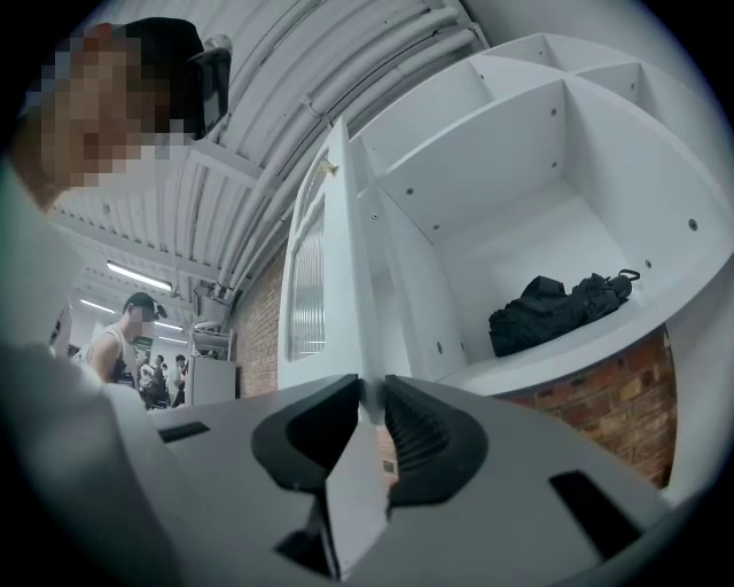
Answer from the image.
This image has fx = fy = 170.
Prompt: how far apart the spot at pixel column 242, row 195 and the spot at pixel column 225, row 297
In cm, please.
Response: approx. 166.9 cm

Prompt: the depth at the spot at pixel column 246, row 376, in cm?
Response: approx. 148.6 cm

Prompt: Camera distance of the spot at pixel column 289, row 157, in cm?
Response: approx. 119.7 cm

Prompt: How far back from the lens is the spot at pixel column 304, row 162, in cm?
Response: approx. 94.6 cm

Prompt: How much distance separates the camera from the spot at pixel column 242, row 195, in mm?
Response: approx. 1368 mm

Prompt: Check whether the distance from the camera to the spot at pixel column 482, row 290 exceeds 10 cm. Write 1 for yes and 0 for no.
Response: 1

